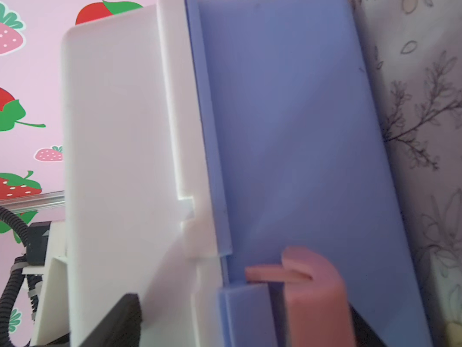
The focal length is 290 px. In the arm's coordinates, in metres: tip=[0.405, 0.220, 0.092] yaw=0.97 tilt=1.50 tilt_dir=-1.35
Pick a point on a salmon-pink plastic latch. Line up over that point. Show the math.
Salmon-pink plastic latch: at (321, 334)
Where the gripper would land: (230, 311)
Error right in the picture: about -0.001 m
Error up in the picture: about 0.035 m, ignoring height (the point only appears below the landing spot because of the viewpoint)
Picture right, in the arm's axes = (cos(yaw), sin(yaw)) = (cos(0.97), sin(0.97)) = (0.565, 0.825)
Picture up, in the arm's axes = (-sin(yaw), cos(yaw)) = (-0.825, 0.565)
Move = error right * picture right + error up * picture up = -0.001 * (0.565, 0.825) + 0.035 * (-0.825, 0.565) = (-0.029, 0.019) m
New position = tip + move = (0.405, 0.220) + (-0.029, 0.019) = (0.376, 0.239) m
Length of the move = sqrt((-0.029)^2 + 0.019^2) = 0.035 m
Lined up to begin with (within 0.02 m)? 0.035 >= 0.02, so no
